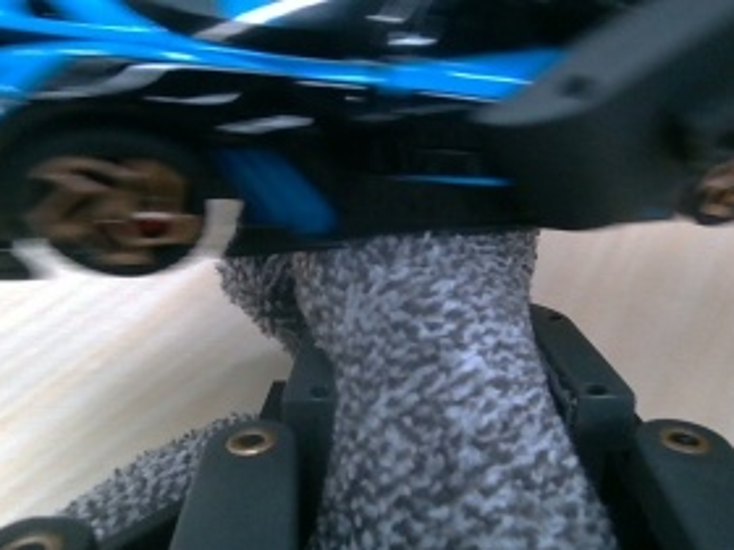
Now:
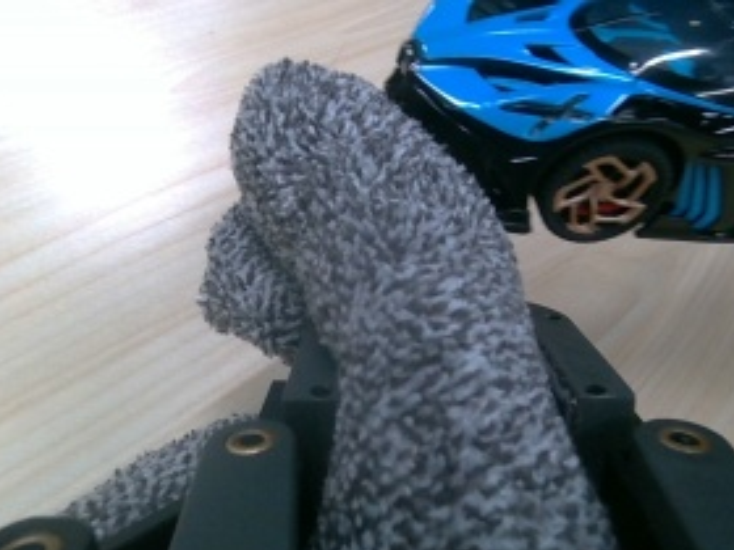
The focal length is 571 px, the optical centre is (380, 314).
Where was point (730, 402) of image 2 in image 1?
hidden
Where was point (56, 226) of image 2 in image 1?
out of view
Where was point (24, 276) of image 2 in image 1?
out of view
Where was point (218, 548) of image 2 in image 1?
on the gripper
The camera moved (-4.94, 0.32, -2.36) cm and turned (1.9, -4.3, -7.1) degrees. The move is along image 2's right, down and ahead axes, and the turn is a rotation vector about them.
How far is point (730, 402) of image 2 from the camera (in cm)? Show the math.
Same point in image 1: hidden, so can't triangulate
Depth ~ 18.5 cm
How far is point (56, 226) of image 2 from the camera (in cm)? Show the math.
Same point in image 1: out of view, so can't triangulate
Depth ~ 18.3 cm
